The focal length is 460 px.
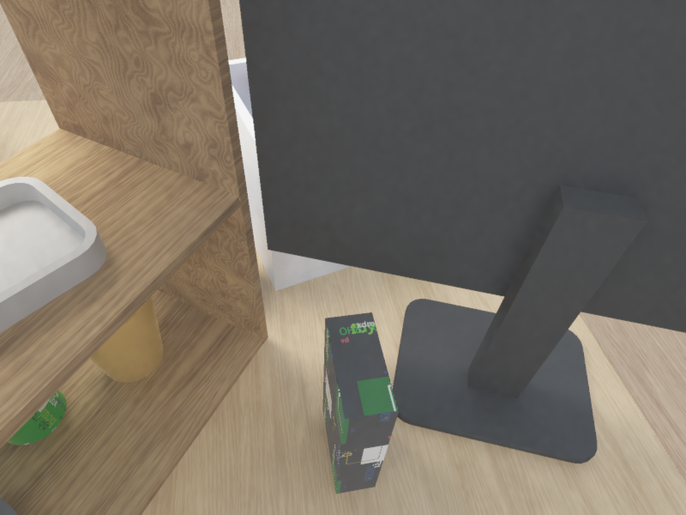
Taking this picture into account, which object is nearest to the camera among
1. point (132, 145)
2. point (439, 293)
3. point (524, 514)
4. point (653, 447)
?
point (132, 145)

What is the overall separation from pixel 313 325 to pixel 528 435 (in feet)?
0.888

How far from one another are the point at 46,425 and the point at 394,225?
1.274 feet

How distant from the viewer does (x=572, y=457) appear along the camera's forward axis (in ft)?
1.537

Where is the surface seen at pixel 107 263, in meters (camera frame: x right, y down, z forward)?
(-0.168, 0.005, 0.326)

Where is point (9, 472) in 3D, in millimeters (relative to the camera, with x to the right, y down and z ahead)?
(-318, 205, 435)

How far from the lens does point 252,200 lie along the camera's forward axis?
0.569 metres

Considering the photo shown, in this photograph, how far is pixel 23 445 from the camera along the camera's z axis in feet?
1.482

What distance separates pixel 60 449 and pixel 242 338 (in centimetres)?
20.6

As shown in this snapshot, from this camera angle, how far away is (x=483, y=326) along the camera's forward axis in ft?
1.878

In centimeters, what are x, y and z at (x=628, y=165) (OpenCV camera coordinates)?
(19.5, -6.3, 31.2)

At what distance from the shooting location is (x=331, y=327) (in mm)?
365

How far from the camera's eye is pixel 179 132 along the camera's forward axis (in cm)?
36.2

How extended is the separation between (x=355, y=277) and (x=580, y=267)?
325mm

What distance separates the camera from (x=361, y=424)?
1.067 feet

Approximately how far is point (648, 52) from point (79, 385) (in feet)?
1.895

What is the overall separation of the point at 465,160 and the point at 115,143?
0.307m

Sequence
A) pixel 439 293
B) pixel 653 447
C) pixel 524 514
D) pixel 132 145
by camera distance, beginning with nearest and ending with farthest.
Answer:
pixel 132 145 < pixel 524 514 < pixel 653 447 < pixel 439 293

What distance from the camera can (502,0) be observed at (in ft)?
0.846

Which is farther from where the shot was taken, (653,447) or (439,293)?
(439,293)

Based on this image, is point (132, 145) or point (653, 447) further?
point (653, 447)

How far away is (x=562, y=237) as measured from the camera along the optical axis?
1.099 ft
